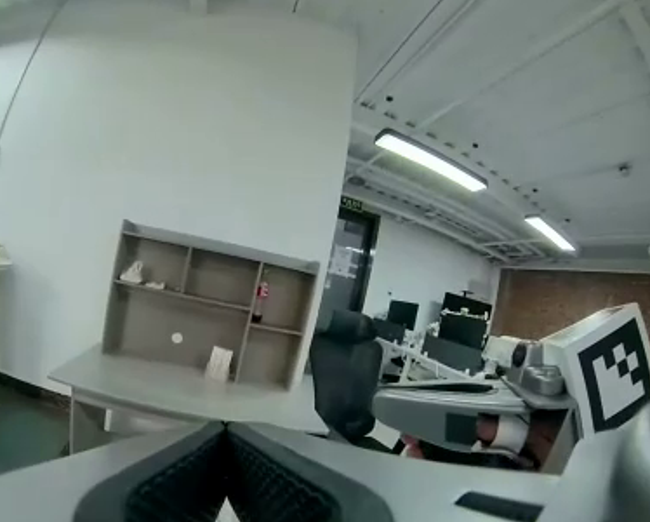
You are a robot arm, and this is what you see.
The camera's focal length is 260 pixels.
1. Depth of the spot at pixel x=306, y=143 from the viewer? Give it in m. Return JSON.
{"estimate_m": 1.35}
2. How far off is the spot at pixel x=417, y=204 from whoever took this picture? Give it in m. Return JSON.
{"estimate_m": 4.41}
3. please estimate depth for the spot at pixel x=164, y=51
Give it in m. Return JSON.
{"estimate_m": 1.07}
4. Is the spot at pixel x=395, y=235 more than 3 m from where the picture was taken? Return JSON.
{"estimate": true}
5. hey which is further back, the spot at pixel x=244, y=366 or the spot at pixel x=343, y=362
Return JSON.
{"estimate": "spot at pixel x=343, y=362"}
